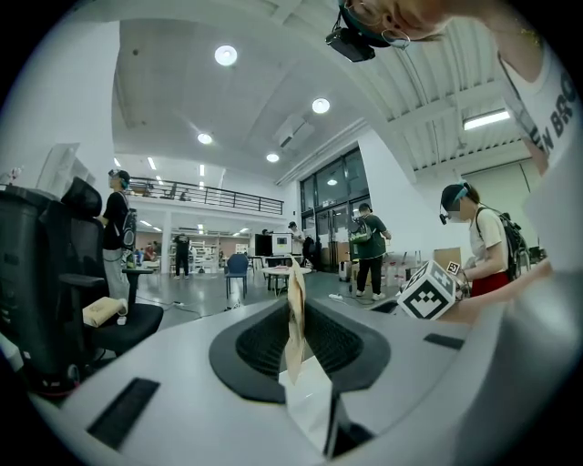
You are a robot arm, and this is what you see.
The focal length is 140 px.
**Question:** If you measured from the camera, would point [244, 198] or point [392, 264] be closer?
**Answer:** point [392, 264]

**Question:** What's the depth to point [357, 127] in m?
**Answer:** 3.53

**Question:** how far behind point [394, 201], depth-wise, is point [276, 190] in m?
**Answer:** 4.13

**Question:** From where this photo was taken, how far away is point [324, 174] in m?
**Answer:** 5.45

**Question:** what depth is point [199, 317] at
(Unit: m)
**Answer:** 1.36

